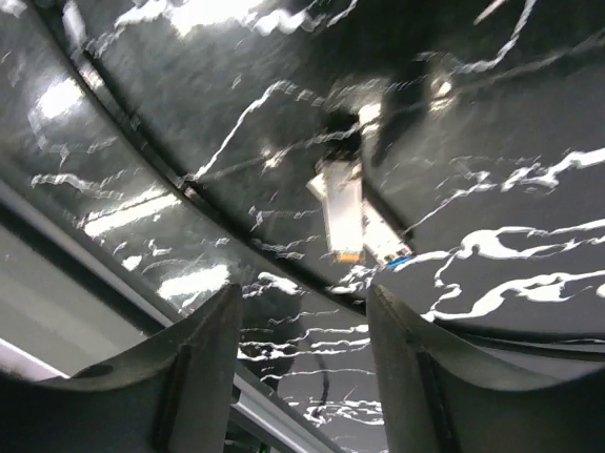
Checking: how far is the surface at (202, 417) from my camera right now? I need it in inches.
3.6 inches

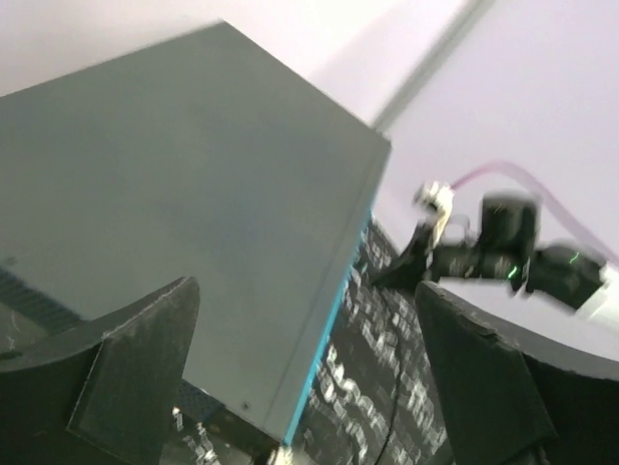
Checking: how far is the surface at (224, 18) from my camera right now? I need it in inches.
22.6 inches

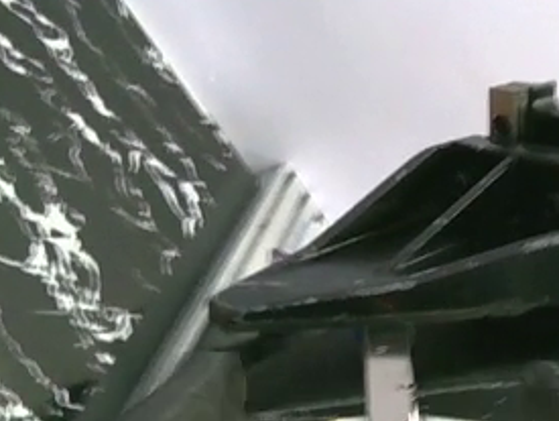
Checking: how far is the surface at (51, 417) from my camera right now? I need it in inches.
20.8 inches

